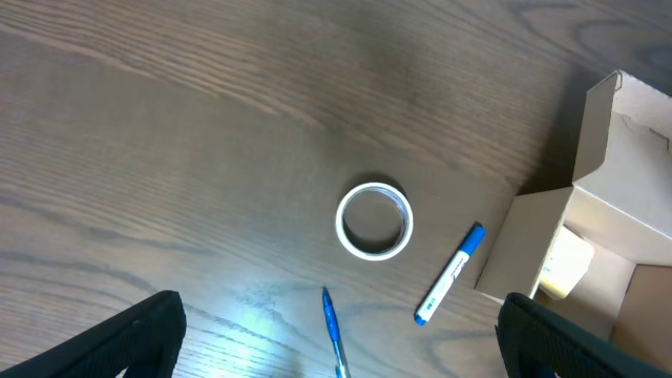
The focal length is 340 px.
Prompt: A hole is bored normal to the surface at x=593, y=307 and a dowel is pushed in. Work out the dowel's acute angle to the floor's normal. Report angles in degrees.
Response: 0

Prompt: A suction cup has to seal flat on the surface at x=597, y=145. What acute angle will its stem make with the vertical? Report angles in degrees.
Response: 88

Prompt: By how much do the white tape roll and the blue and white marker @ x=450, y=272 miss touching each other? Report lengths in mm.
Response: 58

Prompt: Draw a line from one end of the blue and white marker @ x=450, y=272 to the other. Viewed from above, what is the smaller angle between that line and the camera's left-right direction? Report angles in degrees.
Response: 52

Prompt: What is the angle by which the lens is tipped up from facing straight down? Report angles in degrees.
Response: 8

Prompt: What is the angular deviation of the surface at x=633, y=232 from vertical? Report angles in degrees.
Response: 4

